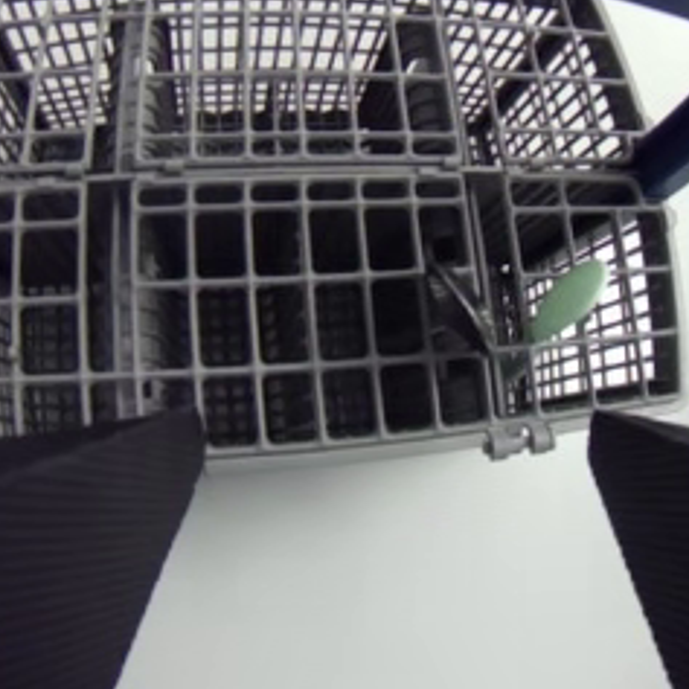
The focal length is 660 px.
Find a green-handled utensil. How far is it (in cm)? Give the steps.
Location: (556, 306)
Edge pixels: (533, 344), (602, 261)
Size in pixels = √((602 - 533)² + (344 - 261)²) = 108 px
True size ≈ 2.7 cm
Depth = focal length × true size / size in pixels = 660 × 2.7 / 108 = 16.5 cm
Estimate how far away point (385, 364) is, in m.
0.159
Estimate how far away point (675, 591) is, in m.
0.078
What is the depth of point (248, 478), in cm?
25.6
